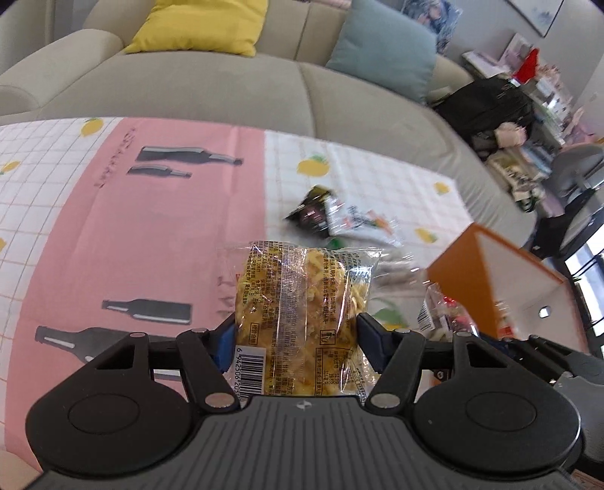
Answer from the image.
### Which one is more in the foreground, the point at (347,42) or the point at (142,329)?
The point at (142,329).

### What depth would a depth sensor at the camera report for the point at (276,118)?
563 mm.

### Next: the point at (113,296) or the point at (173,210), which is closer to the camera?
The point at (113,296).

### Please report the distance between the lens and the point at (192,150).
411 mm.

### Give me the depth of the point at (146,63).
572 mm.

